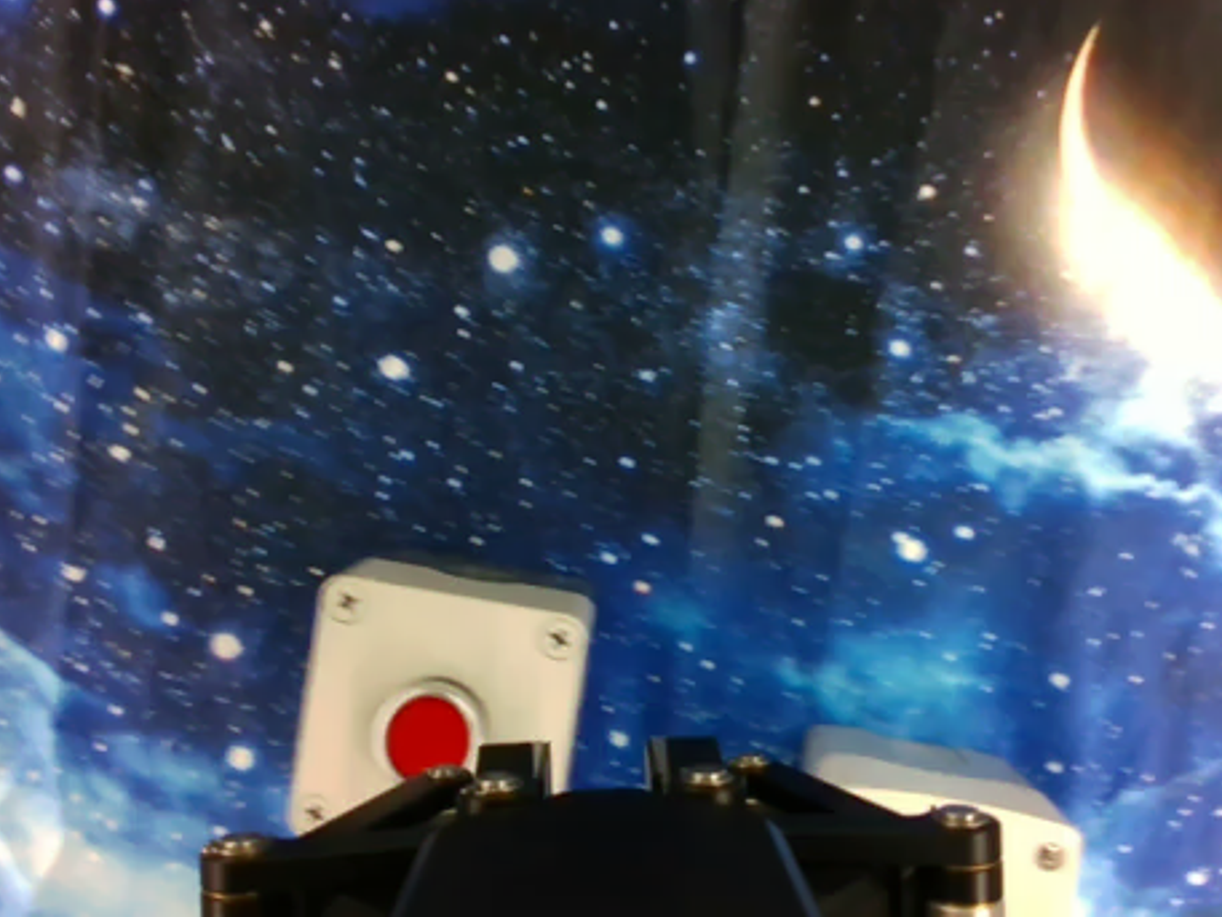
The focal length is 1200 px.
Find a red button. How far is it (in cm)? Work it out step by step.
Location: (429, 728)
Opposite edges: (386, 743), (467, 723)
Size in pixels = √((467 - 386)² + (743 - 723)²) = 83 px
Actual size ≈ 2.2 cm
Distance from the camera = focal length × actual size / size in pixels = 1200 × 2.2 / 83 = 31.8 cm
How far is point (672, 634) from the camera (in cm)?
41.7
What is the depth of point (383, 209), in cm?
41.6
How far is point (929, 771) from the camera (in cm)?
37.1
